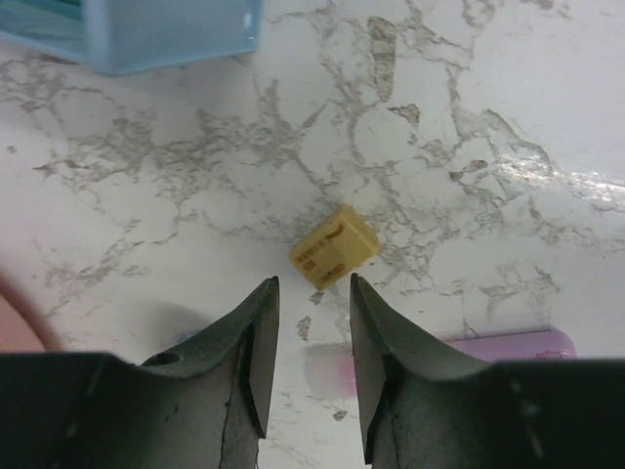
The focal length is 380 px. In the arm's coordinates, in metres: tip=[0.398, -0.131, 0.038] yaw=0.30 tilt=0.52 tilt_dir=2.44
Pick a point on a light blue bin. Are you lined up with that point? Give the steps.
Light blue bin: at (167, 33)
Going straight down, the gripper lands at: (321, 270)
Error right in the image ≈ -0.025 m
Error up in the image ≈ 0.086 m
Image right, in the arm's axes = (cos(yaw), sin(yaw)) = (cos(0.30), sin(0.30)) = (0.955, 0.296)
Image up, in the arm's axes = (-sin(yaw), cos(yaw)) = (-0.296, 0.955)
Move = error right × image right + error up × image up = -0.025 × (0.955, 0.296) + 0.086 × (-0.296, 0.955) = (-0.049, 0.075) m
New position = tip + move = (0.398, -0.131) + (-0.049, 0.075) = (0.349, -0.056) m
Length of the move = √((-0.049)² + 0.075²) = 0.090 m
Lined up (within 0.02 m)? 0.090 ≥ 0.02, so no
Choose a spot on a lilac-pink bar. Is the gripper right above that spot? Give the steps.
Lilac-pink bar: at (508, 344)
Going straight down, the gripper lands at: (321, 270)
Error right in the image ≈ 0.078 m
Error up in the image ≈ -0.028 m
Image right, in the arm's axes = (cos(yaw), sin(yaw)) = (cos(0.30), sin(0.30)) = (0.955, 0.296)
Image up, in the arm's axes = (-sin(yaw), cos(yaw)) = (-0.296, 0.955)
Move = error right × image right + error up × image up = 0.078 × (0.955, 0.296) + (-0.028) × (-0.296, 0.955) = (0.083, -0.004) m
New position = tip + move = (0.398, -0.131) + (0.083, -0.004) = (0.481, -0.135) m
Length of the move = √(0.083² + (-0.004)²) = 0.083 m
Lined up (within 0.02 m)? 0.083 ≥ 0.02, so no
